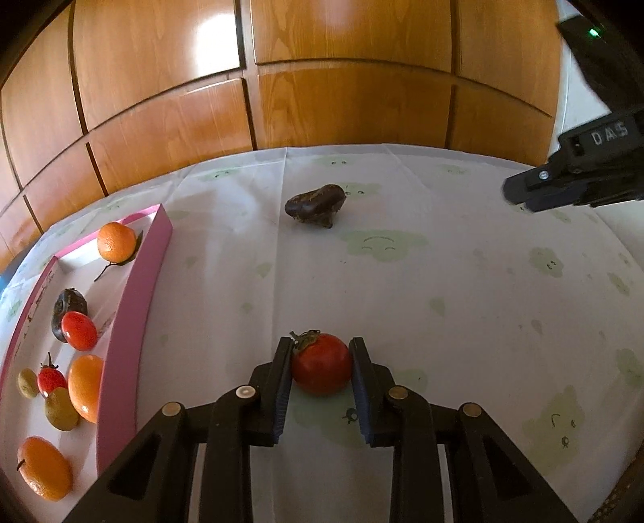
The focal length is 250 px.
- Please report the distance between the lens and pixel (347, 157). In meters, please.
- 0.328 m
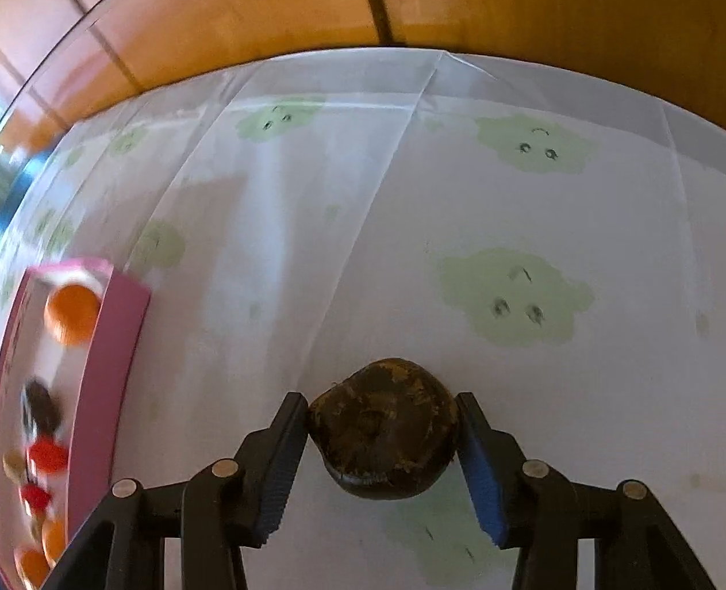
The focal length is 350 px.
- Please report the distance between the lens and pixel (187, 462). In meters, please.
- 0.137 m
